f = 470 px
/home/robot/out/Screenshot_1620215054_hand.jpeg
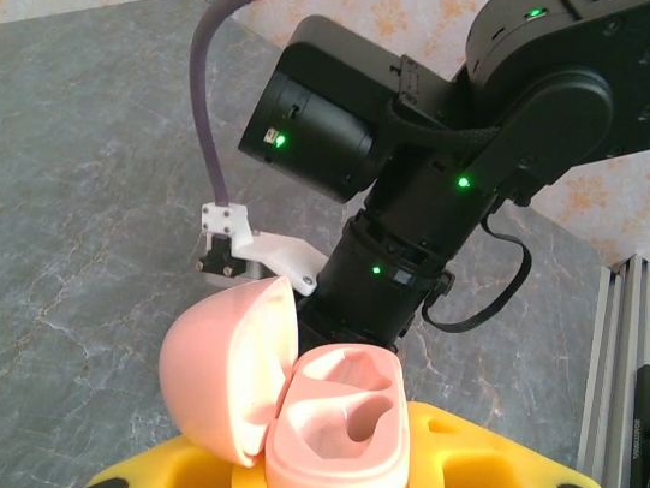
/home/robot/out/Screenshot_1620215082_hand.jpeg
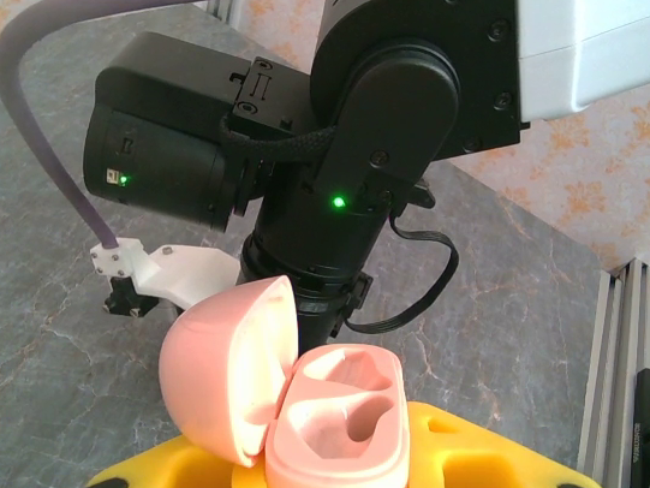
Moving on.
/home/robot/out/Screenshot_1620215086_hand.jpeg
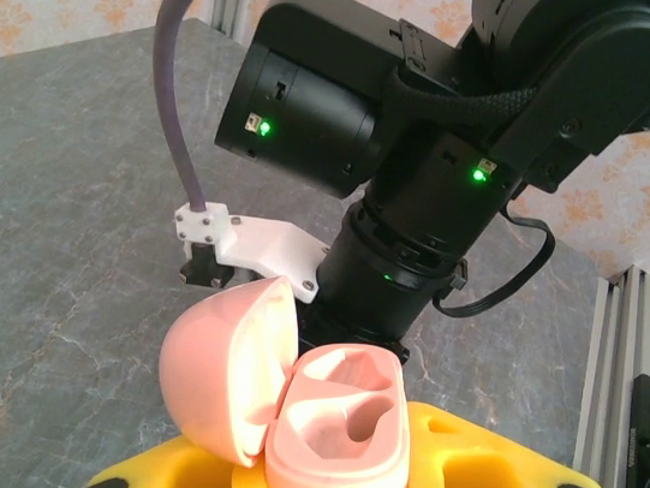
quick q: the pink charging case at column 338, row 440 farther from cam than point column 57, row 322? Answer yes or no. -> No
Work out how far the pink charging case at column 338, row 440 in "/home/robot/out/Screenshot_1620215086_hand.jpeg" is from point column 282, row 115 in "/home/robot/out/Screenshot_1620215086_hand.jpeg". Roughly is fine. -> It comes to 13 cm.
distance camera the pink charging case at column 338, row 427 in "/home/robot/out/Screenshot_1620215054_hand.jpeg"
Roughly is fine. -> The depth is 8 cm.
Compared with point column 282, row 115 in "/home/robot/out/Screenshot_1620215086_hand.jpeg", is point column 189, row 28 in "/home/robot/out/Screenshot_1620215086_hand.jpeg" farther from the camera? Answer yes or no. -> Yes
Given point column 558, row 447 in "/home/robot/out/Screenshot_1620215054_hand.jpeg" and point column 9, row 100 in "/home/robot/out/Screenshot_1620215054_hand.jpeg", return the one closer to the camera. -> I'd say point column 558, row 447 in "/home/robot/out/Screenshot_1620215054_hand.jpeg".
